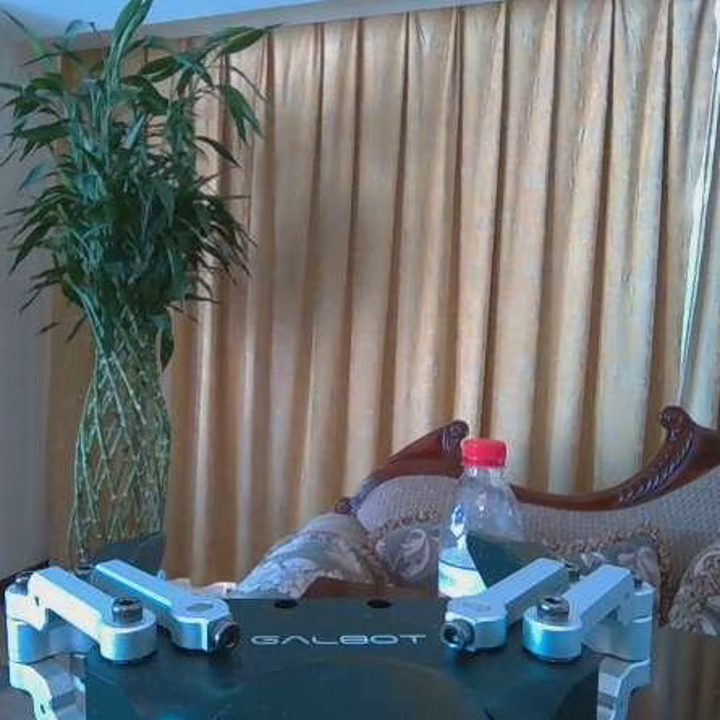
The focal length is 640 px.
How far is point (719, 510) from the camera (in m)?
1.606
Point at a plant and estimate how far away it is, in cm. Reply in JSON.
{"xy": [130, 222], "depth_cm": 187.8}
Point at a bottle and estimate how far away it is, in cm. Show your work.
Pixel: (486, 510)
Edge pixels: (447, 518), (521, 518)
Apparent size = 521 - 447 = 74 px
True size ~ 5.6 cm
Depth = focal length * true size / apparent size = 640 * 5.6 / 74 = 48.4 cm
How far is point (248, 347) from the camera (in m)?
2.605
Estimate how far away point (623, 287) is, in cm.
217.5
